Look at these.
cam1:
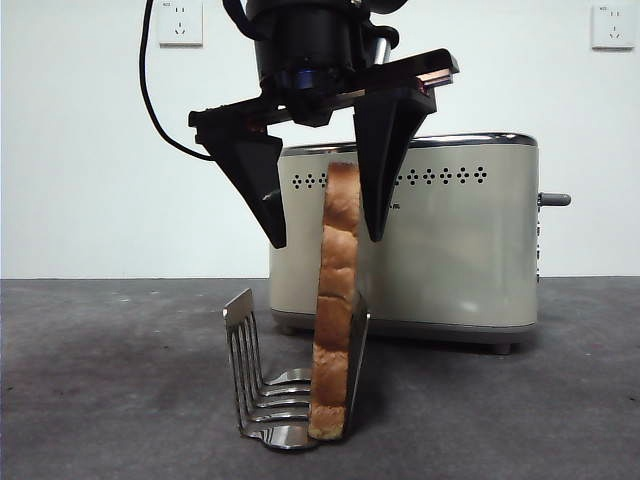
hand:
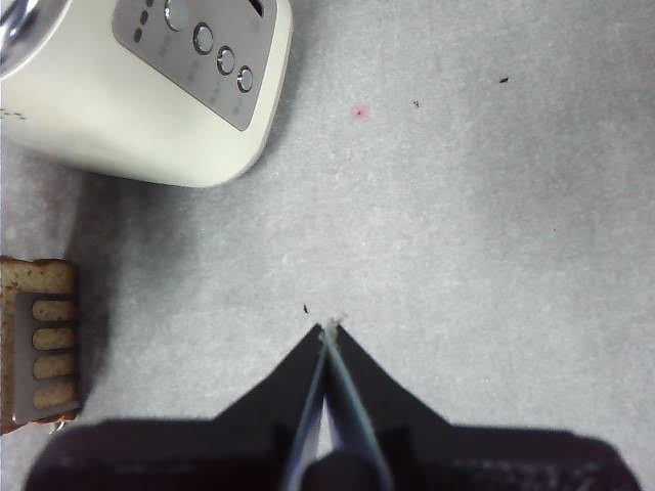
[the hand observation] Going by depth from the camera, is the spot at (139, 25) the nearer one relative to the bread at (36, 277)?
Yes
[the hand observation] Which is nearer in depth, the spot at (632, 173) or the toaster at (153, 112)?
The toaster at (153, 112)
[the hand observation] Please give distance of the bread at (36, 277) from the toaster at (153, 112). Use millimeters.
169 millimetres
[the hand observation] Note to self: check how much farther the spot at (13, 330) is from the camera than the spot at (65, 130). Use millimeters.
81 millimetres
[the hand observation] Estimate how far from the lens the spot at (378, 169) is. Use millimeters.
290 millimetres
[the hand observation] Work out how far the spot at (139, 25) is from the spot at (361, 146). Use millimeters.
149 millimetres
